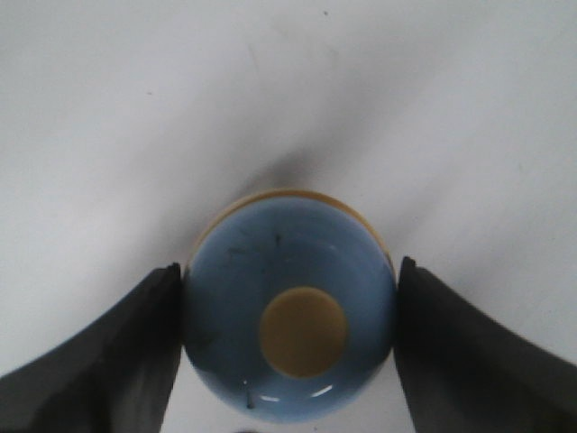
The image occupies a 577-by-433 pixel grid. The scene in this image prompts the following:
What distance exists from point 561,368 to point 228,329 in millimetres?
63

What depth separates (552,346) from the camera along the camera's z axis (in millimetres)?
191

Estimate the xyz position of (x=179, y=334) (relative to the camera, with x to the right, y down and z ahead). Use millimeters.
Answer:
(-27, 34, 111)

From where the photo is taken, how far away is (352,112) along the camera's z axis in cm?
18.8

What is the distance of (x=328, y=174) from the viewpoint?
0.185 metres

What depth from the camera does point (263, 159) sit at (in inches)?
7.16

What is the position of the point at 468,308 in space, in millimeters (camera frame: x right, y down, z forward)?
(37, 23, 91)

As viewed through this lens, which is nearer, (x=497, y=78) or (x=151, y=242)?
(x=151, y=242)

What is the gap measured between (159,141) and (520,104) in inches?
6.18

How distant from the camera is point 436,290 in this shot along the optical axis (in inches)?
3.88

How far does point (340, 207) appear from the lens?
0.177m

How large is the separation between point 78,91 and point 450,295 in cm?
15.5

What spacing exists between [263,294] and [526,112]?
0.527 feet

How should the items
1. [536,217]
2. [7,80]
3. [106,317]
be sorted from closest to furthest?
[106,317] → [7,80] → [536,217]

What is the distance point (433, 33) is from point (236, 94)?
90 millimetres

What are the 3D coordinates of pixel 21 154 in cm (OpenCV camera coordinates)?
(-10.3, -1.6, 17.2)

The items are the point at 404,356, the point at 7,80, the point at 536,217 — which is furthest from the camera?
the point at 536,217

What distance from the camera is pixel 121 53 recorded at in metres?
0.178

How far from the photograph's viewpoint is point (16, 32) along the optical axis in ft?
0.572

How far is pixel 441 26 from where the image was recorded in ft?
0.641

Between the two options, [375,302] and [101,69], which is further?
[101,69]

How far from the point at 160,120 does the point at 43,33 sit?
5.6 cm

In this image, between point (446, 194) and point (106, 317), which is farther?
point (446, 194)
